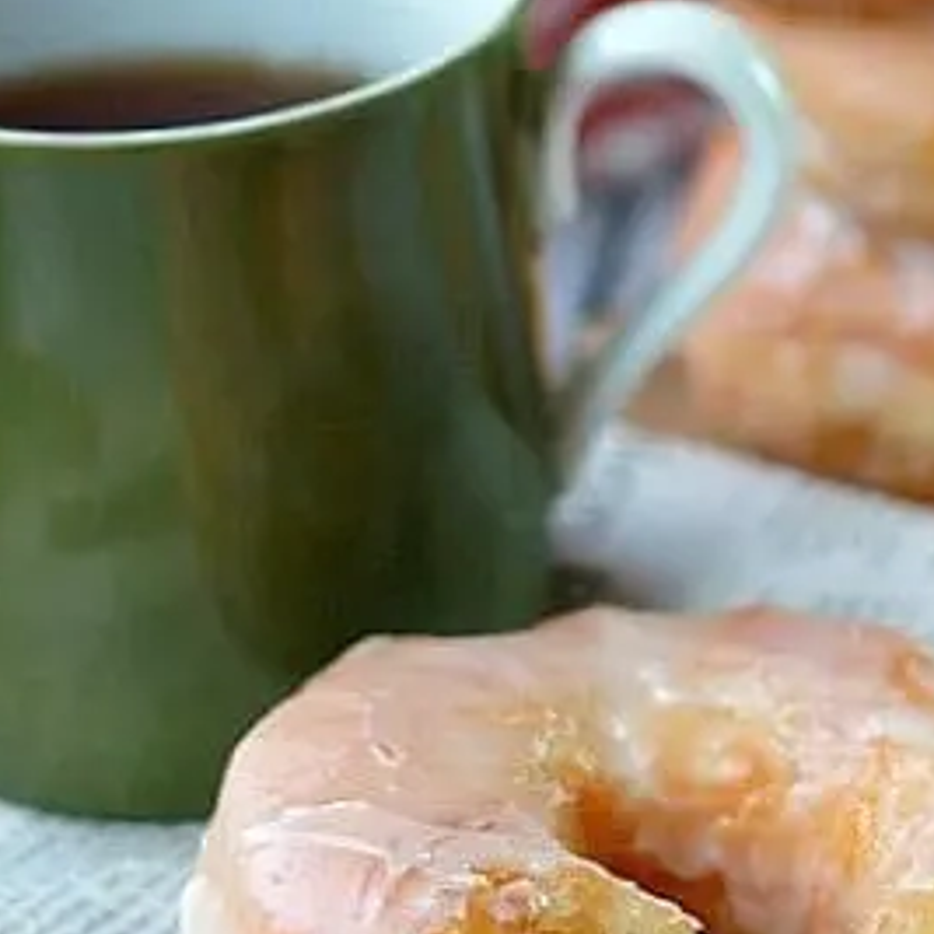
Give me the range from the camera to the dark coffee in mug at [141, 92]. Give it in centimetres.

About 55.6 centimeters

Please determine whether the mug handle is closer to the camera than the glazed donut at [680, 911]. (yes/no)

No

Please give distance of the mug handle at [725, 243] from the dark coffee in mug at [141, 92]. Give it in centimetres.

About 6.3 centimeters

Checking: how far is the glazed donut at [680, 911] from the spot at [449, 589], in centimetres?

About 7.1 centimeters

From where this photo was taken, how far away is the spot at [925, 243], in centimetres?

About 61.4 centimeters

In this picture, how far from the camera is the spot at [449, 589], in centimetres?

About 54.4 centimeters

What's the depth to the spot at [432, 792], in centimetres?

About 48.3 centimeters

Looking at this photo, what's the depth of the spot at [82, 355], in centimetres?

About 51.7 centimeters

